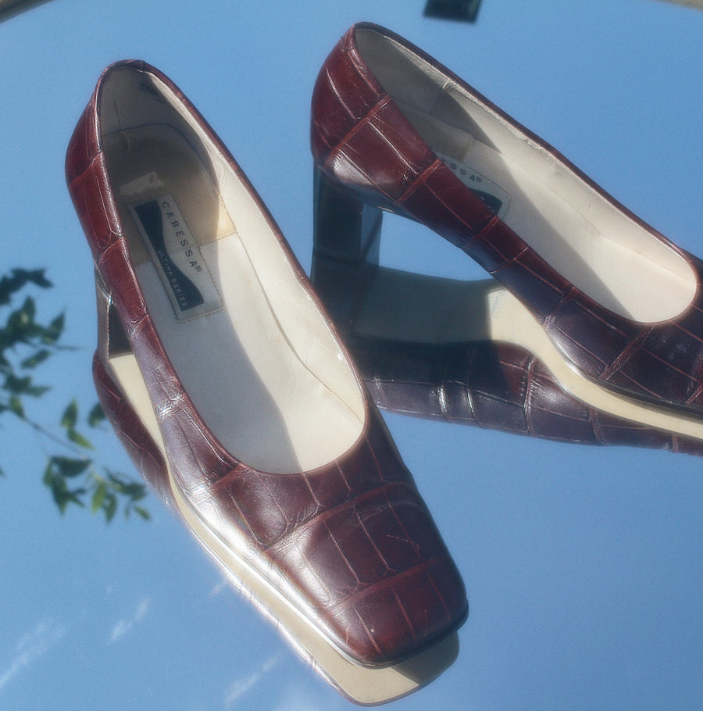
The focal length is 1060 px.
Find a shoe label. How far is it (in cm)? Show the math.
Location: (176, 257)
Edges: (149, 199), (202, 315)
Apparent size = sqrt((202 - 149)^2 + (315 - 199)^2) = 128 px
Real size ≈ 5.0 cm
Distance = focal length * real size / apparent size = 1060 * 5.0 / 128 = 41.4 cm
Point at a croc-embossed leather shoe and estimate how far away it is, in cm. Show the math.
Location: (249, 384)
Edges: (99, 80), (394, 666)
Apparent size = sqrt((394 - 99)^2 + (666 - 80)^2) = 656 px
Real size ≈ 23.5 cm
Distance = focal length * real size / apparent size = 1060 * 23.5 / 656 = 38.0 cm
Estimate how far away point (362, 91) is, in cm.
37.5
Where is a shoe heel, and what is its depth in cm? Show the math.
Location: (343, 248)
Edges: (337, 183), (346, 333)
Apparent size = sqrt((346 - 337)^2 + (333 - 183)^2) = 150 px
Real size ≈ 5.9 cm
Distance = focal length * real size / apparent size = 1060 * 5.9 / 150 = 41.7 cm
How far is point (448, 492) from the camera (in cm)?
39.0
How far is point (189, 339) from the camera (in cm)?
41.6
